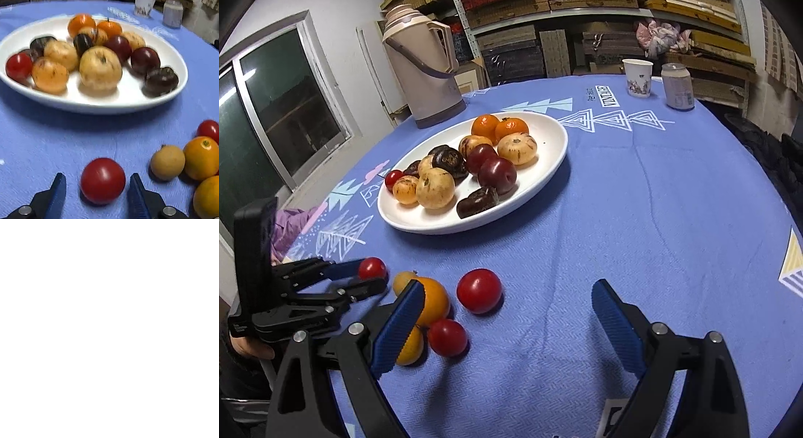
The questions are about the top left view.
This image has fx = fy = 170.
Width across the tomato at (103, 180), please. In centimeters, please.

That'd be about 3.2 cm.

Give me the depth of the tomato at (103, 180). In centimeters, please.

The tomato at (103, 180) sits about 10.6 cm away.

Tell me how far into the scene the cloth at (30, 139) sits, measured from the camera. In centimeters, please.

Close to 14.8 cm.

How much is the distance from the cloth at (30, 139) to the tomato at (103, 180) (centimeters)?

About 8.0 cm, straight-line.

